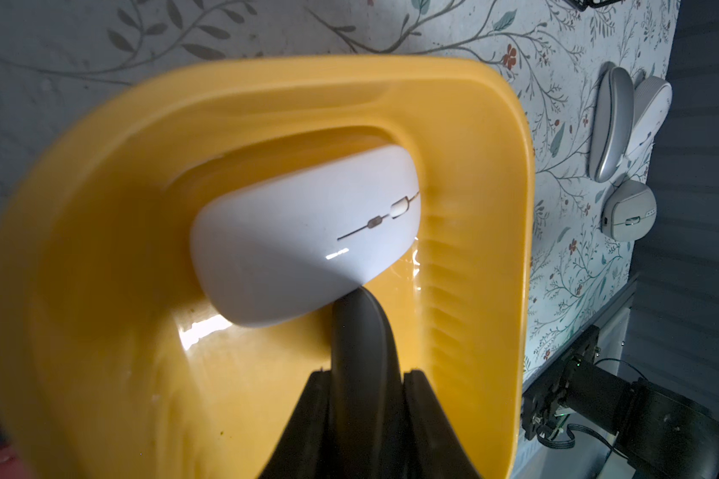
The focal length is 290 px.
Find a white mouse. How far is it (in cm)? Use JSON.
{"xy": [300, 236], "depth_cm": 10.5}
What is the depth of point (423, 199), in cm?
16.7
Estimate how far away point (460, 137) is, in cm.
13.1
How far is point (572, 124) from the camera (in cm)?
27.7
